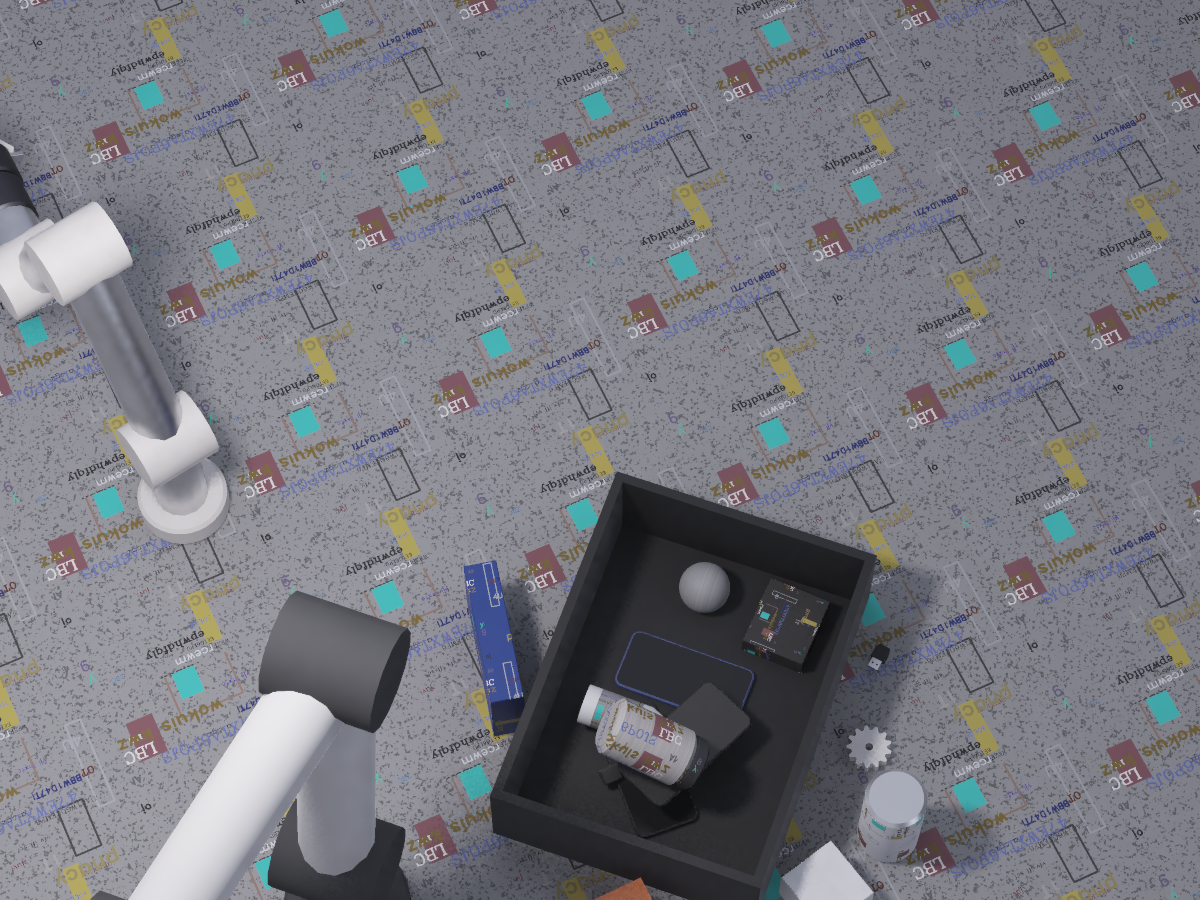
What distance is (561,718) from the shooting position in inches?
143.20

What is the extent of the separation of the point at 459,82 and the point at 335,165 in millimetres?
186

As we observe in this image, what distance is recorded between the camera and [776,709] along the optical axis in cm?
364.2

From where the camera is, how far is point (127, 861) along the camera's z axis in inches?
140.58

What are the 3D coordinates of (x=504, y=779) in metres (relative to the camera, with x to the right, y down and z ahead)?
(-0.101, 0.347, 3.484)

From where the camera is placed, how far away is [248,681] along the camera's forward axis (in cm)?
365.9

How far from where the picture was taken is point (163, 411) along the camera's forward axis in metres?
3.537

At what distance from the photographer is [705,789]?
3.602m

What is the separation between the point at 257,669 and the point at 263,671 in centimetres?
63.6

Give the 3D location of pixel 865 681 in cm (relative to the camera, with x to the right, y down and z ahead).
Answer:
(29.4, 25.6, 365.9)

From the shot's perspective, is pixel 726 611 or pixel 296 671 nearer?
pixel 296 671

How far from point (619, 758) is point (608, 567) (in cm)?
29.5

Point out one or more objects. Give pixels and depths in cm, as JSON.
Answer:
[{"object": "gear", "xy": [865, 754], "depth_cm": 360.9}]

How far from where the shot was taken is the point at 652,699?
3647 millimetres

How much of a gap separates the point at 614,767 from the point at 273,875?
1.403 ft

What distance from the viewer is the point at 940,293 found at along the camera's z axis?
3.866 m

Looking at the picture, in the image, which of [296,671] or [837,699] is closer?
[296,671]

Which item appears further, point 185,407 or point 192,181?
point 192,181
